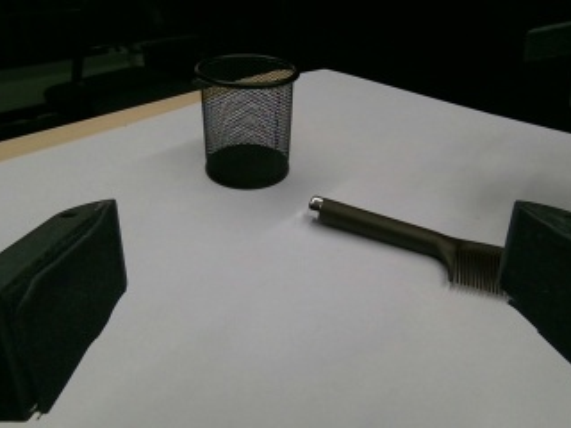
### Say whether the comb at (397, 232) sits closer to the lens than pixel (227, 400) does. (Y/N)
N.

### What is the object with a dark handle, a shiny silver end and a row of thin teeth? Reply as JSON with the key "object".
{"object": "comb"}

### the depth at the cup at (248, 120)? Measure in mm. No need to be exact. Spell it out.
Three hundred twenty millimetres.

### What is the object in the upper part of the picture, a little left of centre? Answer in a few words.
a black mesh pen cup

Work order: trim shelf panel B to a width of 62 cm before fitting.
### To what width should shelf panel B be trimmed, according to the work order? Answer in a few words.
62 cm

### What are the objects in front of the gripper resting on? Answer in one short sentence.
They are resting on a white tabletop surface.

### which is nearer, pixel (370, 298) or pixel (154, 222)
Pixel (370, 298).

